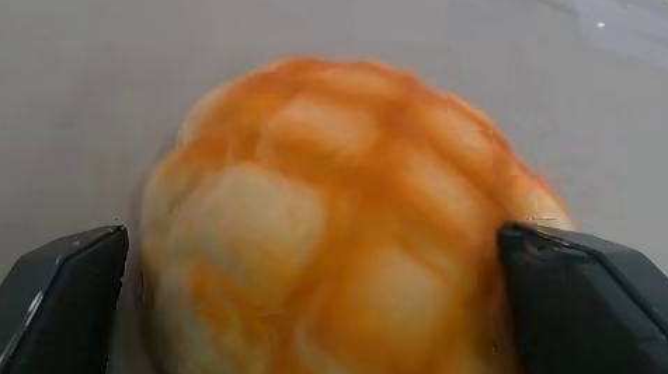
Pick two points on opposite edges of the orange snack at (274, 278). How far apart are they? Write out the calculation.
Physical size ≈ 6.0 cm
Edges: (139, 260), (501, 310)
Size in the image = √((501 − 139)² + (310 − 260)²) = 365 px
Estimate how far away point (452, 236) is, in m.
0.084
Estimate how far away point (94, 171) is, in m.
0.120
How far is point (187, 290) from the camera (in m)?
0.081
